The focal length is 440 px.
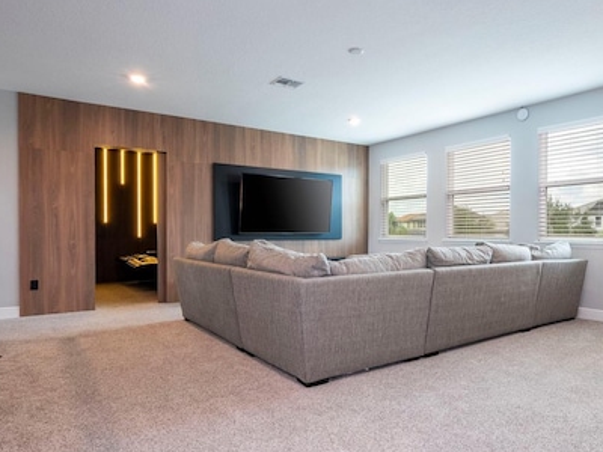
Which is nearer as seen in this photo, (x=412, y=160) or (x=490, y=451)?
(x=490, y=451)

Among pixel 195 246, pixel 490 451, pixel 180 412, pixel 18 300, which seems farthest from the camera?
pixel 18 300

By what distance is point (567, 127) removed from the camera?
4.51 meters

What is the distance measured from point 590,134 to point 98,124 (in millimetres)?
5668

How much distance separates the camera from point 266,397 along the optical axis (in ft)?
8.24

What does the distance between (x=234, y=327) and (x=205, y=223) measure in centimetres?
306

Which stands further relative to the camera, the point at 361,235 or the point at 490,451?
the point at 361,235

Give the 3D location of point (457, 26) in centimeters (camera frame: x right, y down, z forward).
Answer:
(116, -147, 311)

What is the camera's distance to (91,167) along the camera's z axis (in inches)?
221

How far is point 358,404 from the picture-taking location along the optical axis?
2316 millimetres

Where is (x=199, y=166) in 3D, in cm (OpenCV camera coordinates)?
(-134, -81, 629)

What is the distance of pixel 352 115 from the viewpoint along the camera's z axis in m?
5.71

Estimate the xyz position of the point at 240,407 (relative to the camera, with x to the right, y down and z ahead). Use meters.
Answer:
(-0.31, 0.97, 2.38)

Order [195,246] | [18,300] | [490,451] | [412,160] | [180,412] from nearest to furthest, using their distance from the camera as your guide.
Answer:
1. [490,451]
2. [180,412]
3. [195,246]
4. [18,300]
5. [412,160]

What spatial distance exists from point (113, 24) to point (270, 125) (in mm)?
3157

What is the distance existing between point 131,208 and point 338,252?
4182mm

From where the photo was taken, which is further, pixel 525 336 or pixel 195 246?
pixel 195 246

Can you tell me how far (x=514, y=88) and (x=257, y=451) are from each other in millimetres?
4226

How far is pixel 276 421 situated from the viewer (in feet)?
7.15

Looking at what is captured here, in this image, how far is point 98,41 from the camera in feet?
12.4

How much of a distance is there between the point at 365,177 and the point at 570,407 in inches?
232

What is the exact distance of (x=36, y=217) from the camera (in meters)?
5.39

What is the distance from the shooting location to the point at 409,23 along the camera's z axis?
3.12 meters
